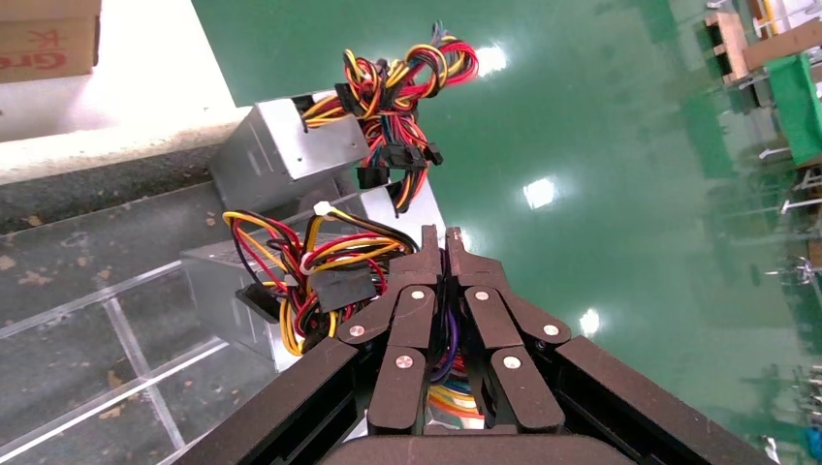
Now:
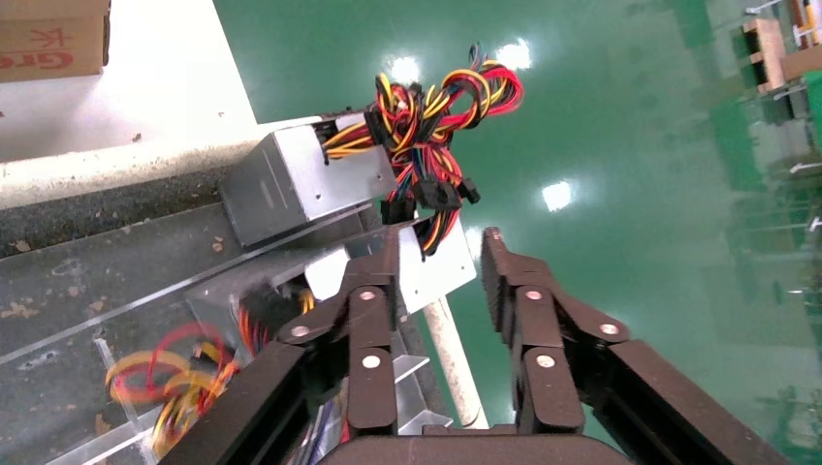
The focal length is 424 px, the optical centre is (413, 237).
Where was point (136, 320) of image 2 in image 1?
[140, 287]
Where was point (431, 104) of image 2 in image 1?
[393, 74]
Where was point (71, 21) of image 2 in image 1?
[67, 22]
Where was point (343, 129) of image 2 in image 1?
[319, 101]
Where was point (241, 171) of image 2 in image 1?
[230, 146]
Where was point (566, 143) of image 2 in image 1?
[543, 139]
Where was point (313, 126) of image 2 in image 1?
[292, 99]
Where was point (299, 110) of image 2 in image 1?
hidden
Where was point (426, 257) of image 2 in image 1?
[399, 214]
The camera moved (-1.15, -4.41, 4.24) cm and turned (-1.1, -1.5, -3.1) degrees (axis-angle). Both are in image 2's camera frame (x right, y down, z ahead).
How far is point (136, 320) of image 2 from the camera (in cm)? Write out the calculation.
Same point in image 1: (140, 287)
Lens distortion: small
With the camera's turn undone = (140, 287) rotated by (1.1, 1.5, 3.1) degrees = (154, 264)
Disparity in y = 264 − 320 = -56 px
Pixels from centre = 264 − 237 = 27 px
Depth = (focal length × move down − pixels from centre × move ahead) / disparity = (424 × (-4.41) − 27 × 4.24) / (-56) = (-1869.84 − 114.48) / (-56) = -1984.32 / (-56) = 35.4 cm
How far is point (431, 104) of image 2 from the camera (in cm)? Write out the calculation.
Same point in image 1: (393, 74)
Lens distortion: small
With the camera's turn undone = (393, 74) rotated by (1.1, 1.5, 3.1) degrees = (413, 64)
Disparity in y = 64 − 104 = -40 px
Pixels from centre = 64 − 237 = -173 px
Depth = (focal length × move down − pixels from centre × move ahead) / disparity = (424 × (-4.41) − (-173) × 4.24) / (-40) = (-1869.84 − (-733.52)) / (-40) = -1136.32 / (-40) = 28.4 cm
